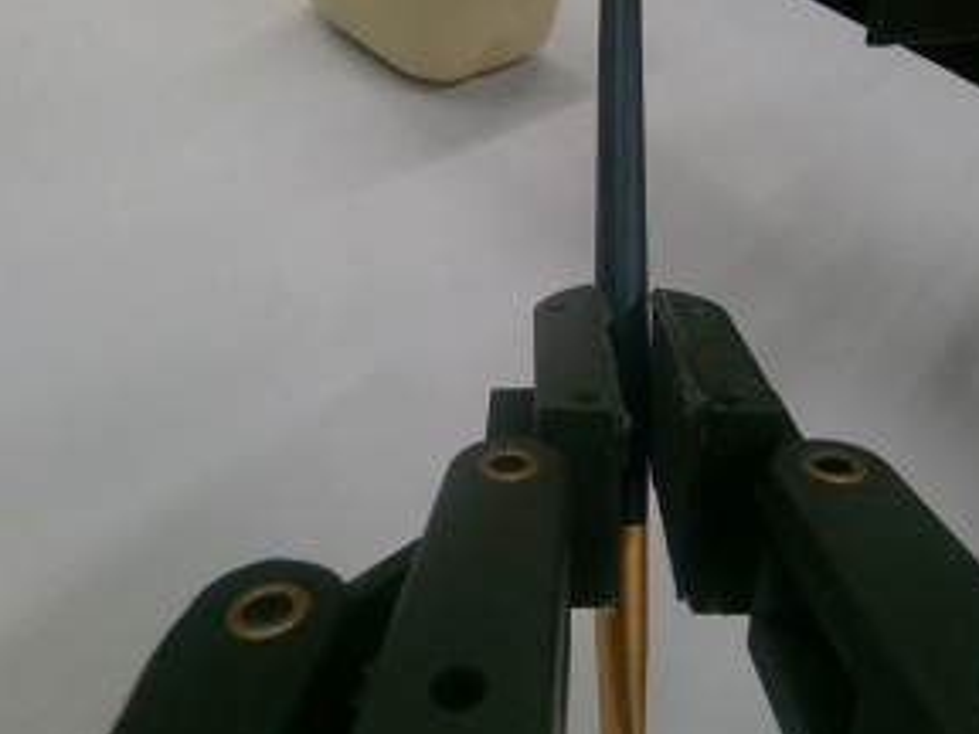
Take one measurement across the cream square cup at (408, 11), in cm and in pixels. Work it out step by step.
Actual size ≈ 9.4 cm
Opposite edges: (317, 11), (555, 11)
Size in pixels = 555 − 317 = 238 px
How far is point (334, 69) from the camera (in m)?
0.281
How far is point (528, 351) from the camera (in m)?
0.213
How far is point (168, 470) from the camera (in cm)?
16.3
